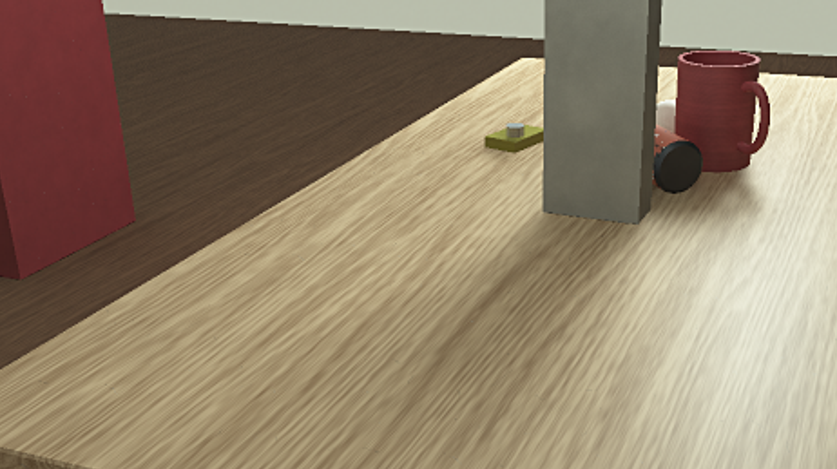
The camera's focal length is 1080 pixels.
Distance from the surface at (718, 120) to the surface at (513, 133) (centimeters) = 22.9
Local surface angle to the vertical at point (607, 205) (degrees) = 0
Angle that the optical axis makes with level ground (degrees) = 21
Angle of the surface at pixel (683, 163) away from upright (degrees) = 0
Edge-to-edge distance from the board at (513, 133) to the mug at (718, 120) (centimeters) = 15.1
